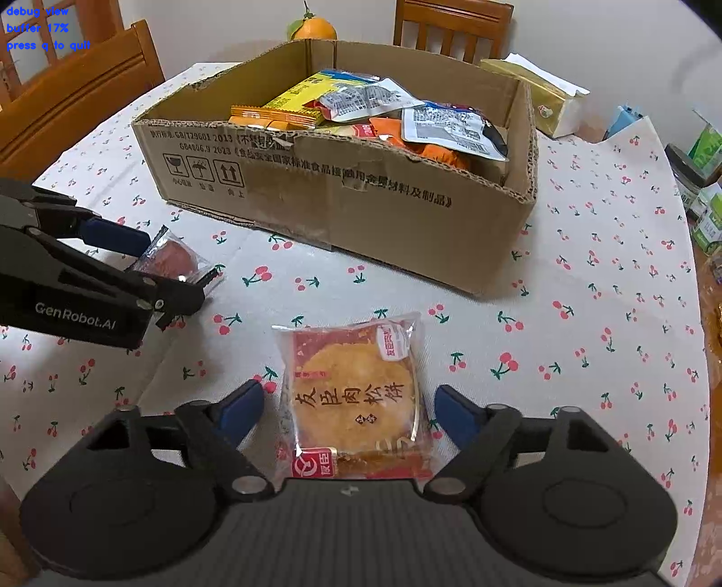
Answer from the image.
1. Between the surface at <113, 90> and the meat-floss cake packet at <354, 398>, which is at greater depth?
surface at <113, 90>
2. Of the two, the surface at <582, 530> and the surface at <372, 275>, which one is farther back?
surface at <372, 275>
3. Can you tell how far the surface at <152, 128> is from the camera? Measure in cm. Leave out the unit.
16.3
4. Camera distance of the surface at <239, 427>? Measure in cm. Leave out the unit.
10.7
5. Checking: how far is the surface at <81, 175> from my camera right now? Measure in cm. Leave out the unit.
27.0
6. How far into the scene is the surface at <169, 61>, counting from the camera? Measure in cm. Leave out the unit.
126.6
